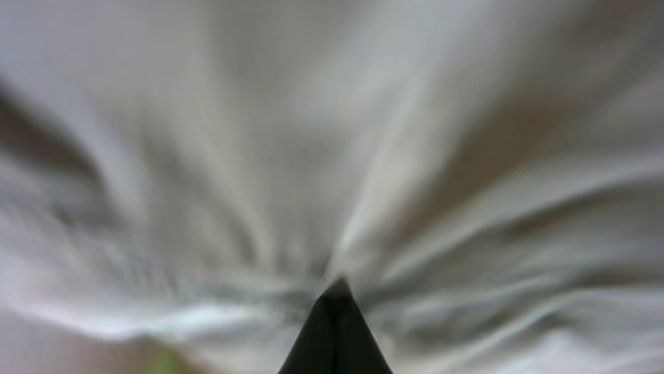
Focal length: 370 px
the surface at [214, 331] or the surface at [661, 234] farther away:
The surface at [214, 331]
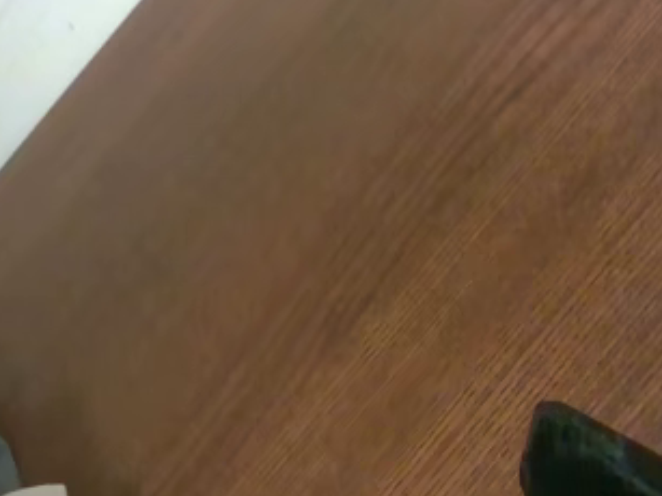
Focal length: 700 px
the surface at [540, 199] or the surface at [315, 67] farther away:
The surface at [315, 67]
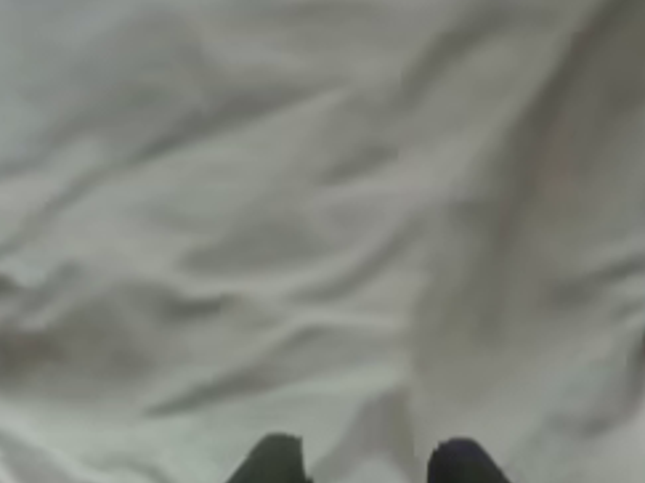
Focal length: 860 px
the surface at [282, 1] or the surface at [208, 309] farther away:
The surface at [208, 309]
